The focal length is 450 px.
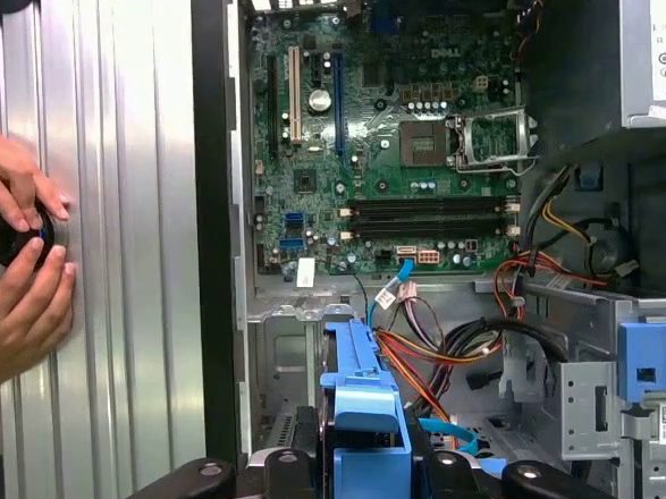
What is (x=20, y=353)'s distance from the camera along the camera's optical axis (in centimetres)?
41.0

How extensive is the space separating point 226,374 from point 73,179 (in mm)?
298

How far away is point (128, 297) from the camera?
443mm

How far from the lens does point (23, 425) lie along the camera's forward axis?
1.449 ft

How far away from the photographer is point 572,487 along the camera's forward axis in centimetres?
9.8

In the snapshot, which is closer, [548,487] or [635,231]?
[548,487]

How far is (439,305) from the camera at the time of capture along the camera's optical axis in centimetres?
43.2

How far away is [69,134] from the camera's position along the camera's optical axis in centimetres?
43.9

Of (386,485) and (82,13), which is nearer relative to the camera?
(386,485)

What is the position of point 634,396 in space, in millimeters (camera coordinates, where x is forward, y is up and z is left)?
(267, -88, -181)

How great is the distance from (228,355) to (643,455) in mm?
264

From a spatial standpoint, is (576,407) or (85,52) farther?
(85,52)

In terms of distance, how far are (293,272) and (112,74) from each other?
265 millimetres

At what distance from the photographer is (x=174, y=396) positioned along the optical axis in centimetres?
44.2

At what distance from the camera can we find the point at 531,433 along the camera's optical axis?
40.5 cm

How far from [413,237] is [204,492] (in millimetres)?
345

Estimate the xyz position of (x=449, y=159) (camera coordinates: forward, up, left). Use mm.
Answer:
(419, 84, -108)

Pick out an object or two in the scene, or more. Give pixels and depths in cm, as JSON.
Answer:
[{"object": "motherboard", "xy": [382, 149], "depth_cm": 42.1}]
